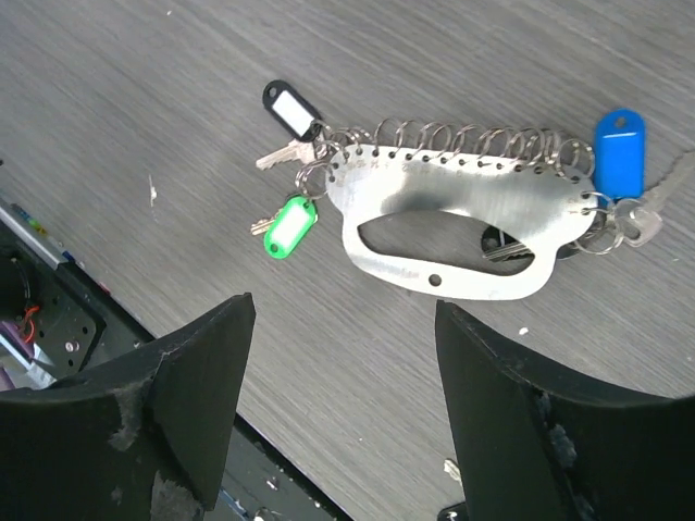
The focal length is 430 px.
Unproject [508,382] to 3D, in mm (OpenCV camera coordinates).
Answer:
(31, 24, 82)

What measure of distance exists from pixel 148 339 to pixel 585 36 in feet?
1.196

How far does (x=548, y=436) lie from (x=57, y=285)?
40.9cm

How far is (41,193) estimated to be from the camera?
1.197ft

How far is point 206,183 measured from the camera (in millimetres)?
305

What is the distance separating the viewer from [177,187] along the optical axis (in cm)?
31.4

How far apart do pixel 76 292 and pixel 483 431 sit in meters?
0.378

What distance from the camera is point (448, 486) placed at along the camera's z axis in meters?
0.279

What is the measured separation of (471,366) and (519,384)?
0.095 ft

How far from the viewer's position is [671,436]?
0.046 metres

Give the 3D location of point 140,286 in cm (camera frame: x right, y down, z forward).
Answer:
(-16.7, 2.1, 34.3)

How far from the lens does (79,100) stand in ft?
1.092

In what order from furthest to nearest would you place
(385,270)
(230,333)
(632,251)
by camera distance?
(385,270) > (632,251) > (230,333)

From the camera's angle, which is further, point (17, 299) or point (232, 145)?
point (17, 299)

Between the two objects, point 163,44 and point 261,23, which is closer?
point 261,23

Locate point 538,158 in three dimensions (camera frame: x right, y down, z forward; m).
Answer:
(0.103, -0.055, 0.228)

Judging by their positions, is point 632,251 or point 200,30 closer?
point 632,251

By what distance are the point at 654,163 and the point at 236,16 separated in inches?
10.21

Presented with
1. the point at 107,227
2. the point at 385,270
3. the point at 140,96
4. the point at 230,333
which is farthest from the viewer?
the point at 107,227

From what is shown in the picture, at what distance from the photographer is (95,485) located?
6.3 centimetres

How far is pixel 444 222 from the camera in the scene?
0.252 metres

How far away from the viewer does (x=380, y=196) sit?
0.258 meters

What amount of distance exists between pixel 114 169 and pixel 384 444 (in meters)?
0.289
